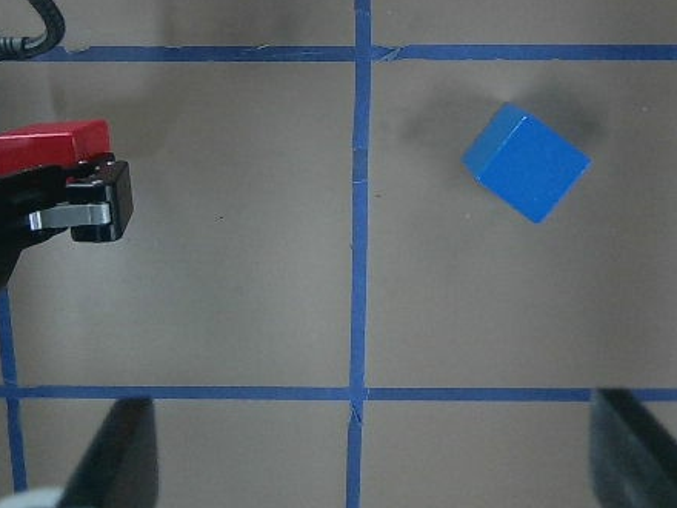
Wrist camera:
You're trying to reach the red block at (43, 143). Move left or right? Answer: Left
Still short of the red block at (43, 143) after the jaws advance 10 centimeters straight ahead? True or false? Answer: True
